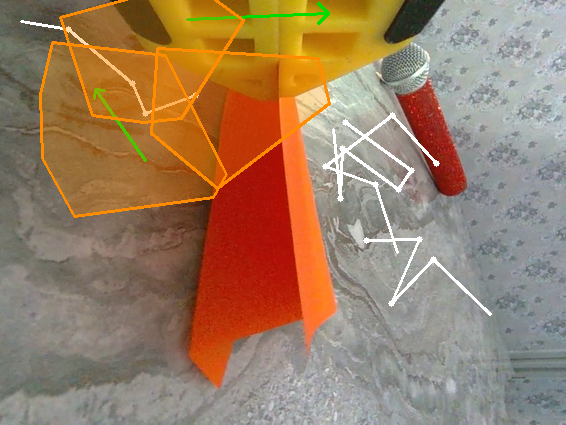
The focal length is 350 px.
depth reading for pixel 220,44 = 7 centimeters
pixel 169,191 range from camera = 10 centimeters
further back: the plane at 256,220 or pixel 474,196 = Pixel 474,196
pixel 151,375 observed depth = 8 centimeters
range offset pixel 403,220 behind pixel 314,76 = 23 centimeters
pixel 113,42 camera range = 10 centimeters
